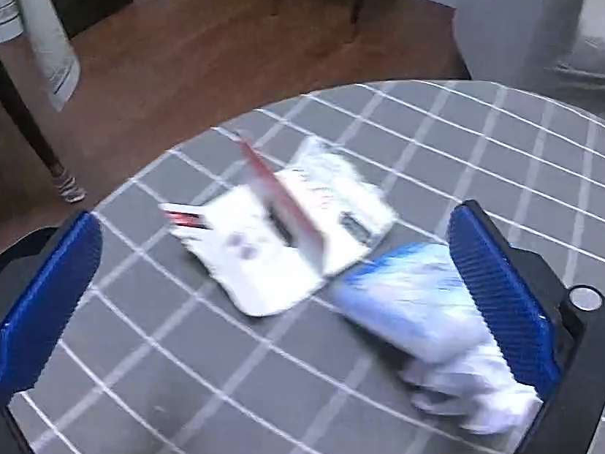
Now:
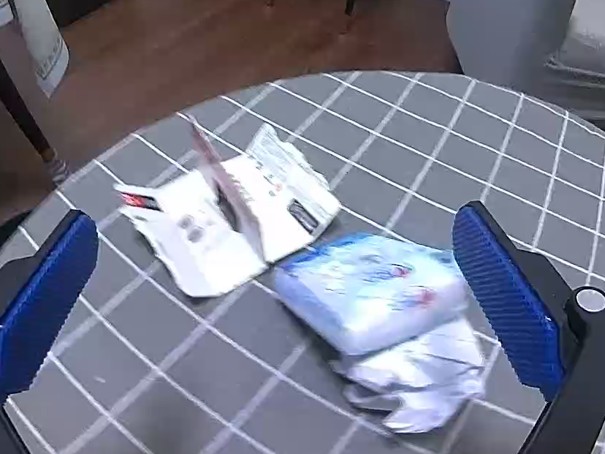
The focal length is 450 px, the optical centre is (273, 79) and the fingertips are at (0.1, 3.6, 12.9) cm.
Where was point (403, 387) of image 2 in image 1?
[482, 389]
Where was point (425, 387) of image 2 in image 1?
[499, 388]
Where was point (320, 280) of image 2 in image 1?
[392, 291]
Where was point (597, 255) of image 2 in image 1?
out of view
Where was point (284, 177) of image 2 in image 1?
[333, 189]
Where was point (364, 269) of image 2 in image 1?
[434, 278]
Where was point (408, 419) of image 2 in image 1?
[488, 420]
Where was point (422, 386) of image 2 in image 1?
[497, 387]
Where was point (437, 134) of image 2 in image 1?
[473, 141]
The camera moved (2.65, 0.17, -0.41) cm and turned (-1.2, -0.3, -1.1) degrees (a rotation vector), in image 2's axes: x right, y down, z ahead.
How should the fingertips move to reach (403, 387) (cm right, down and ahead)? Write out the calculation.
Same point in image 1: (482, 389)
Lens distortion: too large to triangulate
Estimated depth ~ 12.5 cm
Right of the camera ~ 4.5 cm
Down from the camera ~ 10.7 cm
From the fingertips = (right, down, depth) - fingertips = (4.5, 10.7, 12.5) - (0.1, 3.6, 12.9) = (4.4, 7.1, -0.4) cm
Between the fingers? no
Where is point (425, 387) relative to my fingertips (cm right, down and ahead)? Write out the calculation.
Same point in image 1: (499, 388)
Lens distortion: too large to triangulate
Estimated depth ~ 12.7 cm
Right of the camera ~ 5.5 cm
Down from the camera ~ 11.0 cm
From the fingertips = (right, down, depth) - fingertips = (5.5, 11.0, 12.7) - (0.1, 3.6, 12.9) = (5.4, 7.4, -0.2) cm
Between the fingers? no
